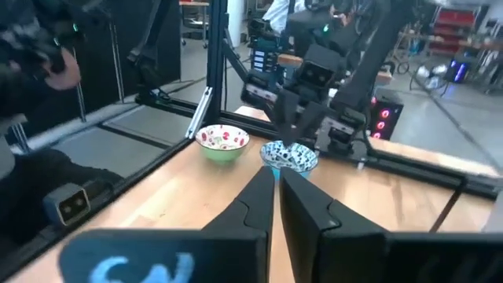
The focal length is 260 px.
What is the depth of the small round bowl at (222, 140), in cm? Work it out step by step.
True size ≈ 12.3 cm
Edge pixels: (199, 143), (247, 143)
Apparent size = 247 - 199 = 48 px
Distance = focal length * true size / apparent size = 260 * 12.3 / 48 = 66.6 cm
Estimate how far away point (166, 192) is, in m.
0.523
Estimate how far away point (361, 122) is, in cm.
38.1
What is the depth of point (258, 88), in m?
0.383
